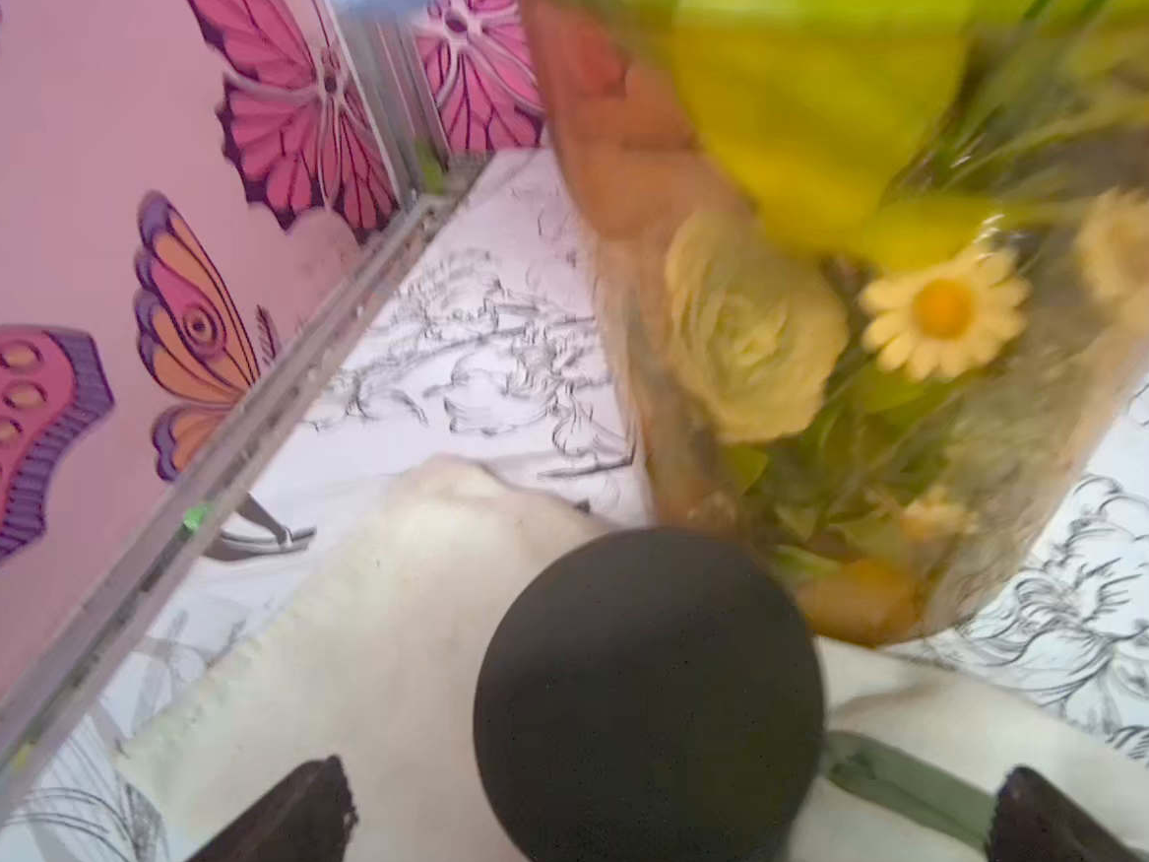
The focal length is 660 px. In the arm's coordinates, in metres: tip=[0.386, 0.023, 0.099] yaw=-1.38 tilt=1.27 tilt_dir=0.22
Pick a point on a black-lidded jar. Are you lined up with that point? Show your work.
Black-lidded jar: at (648, 719)
Going straight down, the gripper lands at: (684, 858)
Error right in the picture: about -0.006 m
Error up in the picture: about 0.022 m
Picture right, in the arm's axes = (cos(yaw), sin(yaw)) = (cos(-1.38), sin(-1.38)) = (0.190, -0.982)
Picture up, in the arm's axes = (-sin(yaw), cos(yaw)) = (0.982, 0.190)
Move = error right * picture right + error up * picture up = -0.006 * (0.190, -0.982) + 0.022 * (0.982, 0.190) = (0.020, 0.010) m
New position = tip + move = (0.386, 0.023) + (0.020, 0.010) = (0.406, 0.033) m
Distance to move = sqrt(0.020^2 + 0.010^2) = 0.022 m
Lined up (within 0.02 m)? 0.022 >= 0.02, so no
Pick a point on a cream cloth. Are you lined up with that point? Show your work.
Cream cloth: at (370, 669)
Going straight down, the gripper lands at: (684, 858)
Error right in the picture: about -0.101 m
Error up in the picture: about 0.066 m
Picture right, in the arm's axes = (cos(yaw), sin(yaw)) = (cos(-1.38), sin(-1.38)) = (0.190, -0.982)
Picture up, in the arm's axes = (-sin(yaw), cos(yaw)) = (0.982, 0.190)
Move = error right * picture right + error up * picture up = -0.101 * (0.190, -0.982) + 0.066 * (0.982, 0.190) = (0.046, 0.112) m
New position = tip + move = (0.386, 0.023) + (0.046, 0.112) = (0.432, 0.135) m
Distance to move = sqrt(0.046^2 + 0.112^2) = 0.121 m
Lined up (within 0.02 m)? 0.121 >= 0.02, so no
